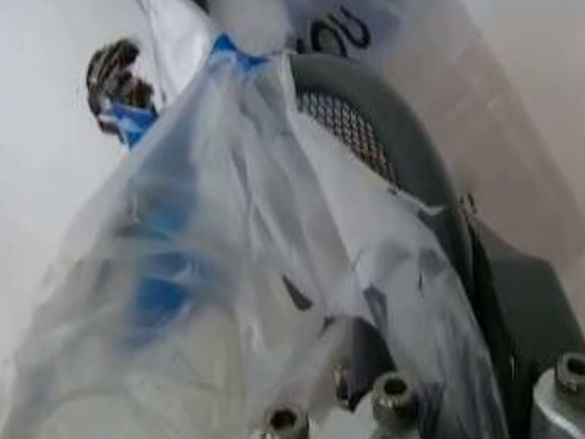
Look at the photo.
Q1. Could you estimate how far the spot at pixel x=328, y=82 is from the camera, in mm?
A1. Close to 154 millimeters.

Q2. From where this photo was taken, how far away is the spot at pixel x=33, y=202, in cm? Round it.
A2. It's about 53 centimeters away.

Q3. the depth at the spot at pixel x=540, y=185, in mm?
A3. Its depth is about 395 millimeters.

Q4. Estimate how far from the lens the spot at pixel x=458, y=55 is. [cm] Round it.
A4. 37 centimeters, roughly.

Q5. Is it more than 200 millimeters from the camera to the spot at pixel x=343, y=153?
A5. no

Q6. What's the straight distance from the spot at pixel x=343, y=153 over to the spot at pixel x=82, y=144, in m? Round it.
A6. approx 0.40 meters

